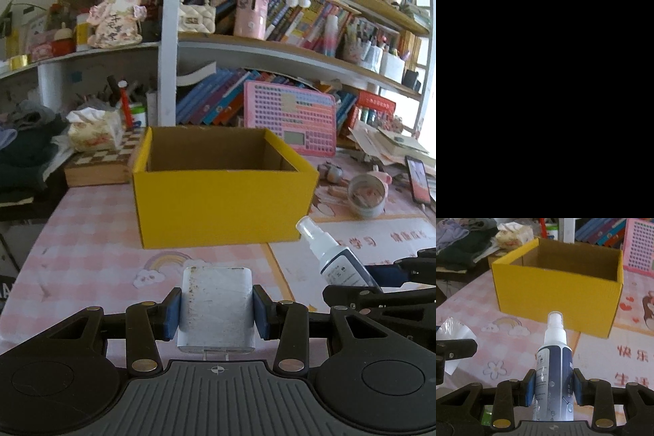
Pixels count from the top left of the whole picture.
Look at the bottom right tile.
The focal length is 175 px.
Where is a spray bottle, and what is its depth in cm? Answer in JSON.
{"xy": [555, 367], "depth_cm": 12.8}
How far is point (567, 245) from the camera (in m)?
0.43
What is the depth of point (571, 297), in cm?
29.2
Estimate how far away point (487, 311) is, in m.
0.38
